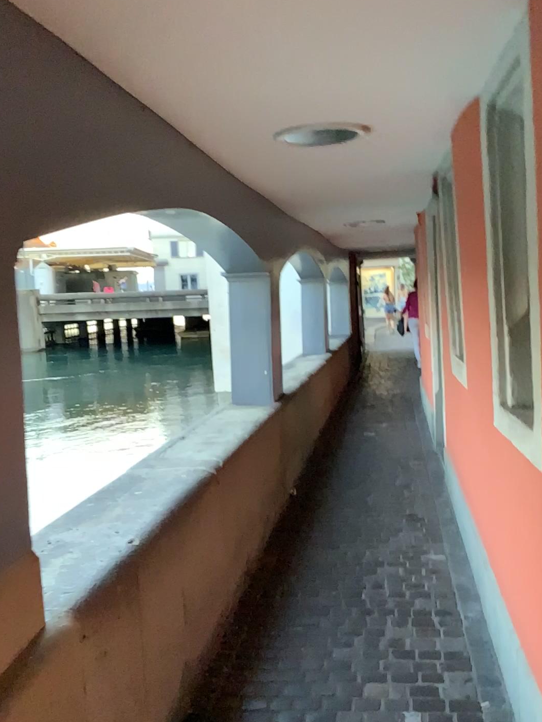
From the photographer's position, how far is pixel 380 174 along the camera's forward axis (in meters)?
4.43

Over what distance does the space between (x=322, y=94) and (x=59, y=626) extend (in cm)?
176

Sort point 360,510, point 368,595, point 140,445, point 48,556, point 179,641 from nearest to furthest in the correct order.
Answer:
point 48,556, point 179,641, point 368,595, point 140,445, point 360,510

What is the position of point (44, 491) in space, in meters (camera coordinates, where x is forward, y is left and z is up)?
(3.05, 0.83, -0.48)

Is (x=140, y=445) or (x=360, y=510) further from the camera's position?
(x=360, y=510)

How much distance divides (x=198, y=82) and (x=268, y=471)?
2550mm

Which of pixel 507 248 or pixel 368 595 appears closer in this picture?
pixel 507 248

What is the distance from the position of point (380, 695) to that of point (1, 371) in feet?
5.91

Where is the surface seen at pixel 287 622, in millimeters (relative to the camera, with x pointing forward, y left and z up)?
(3446, -70, -1099)

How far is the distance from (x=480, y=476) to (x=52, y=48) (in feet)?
7.82

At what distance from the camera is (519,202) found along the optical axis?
2646 millimetres

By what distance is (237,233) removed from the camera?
14.4 ft

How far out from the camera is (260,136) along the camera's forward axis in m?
3.30

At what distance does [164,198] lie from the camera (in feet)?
9.56

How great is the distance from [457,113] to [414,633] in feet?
6.59

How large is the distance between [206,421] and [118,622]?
90.0 inches

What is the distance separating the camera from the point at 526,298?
2.60 m

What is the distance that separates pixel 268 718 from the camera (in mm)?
2682

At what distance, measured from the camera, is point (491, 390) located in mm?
3127

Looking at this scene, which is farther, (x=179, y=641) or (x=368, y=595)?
(x=368, y=595)

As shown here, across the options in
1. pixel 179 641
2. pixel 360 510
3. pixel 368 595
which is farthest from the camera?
pixel 360 510

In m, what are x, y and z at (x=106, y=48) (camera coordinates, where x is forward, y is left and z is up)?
(2.12, 0.42, 0.80)

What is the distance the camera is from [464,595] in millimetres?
3569
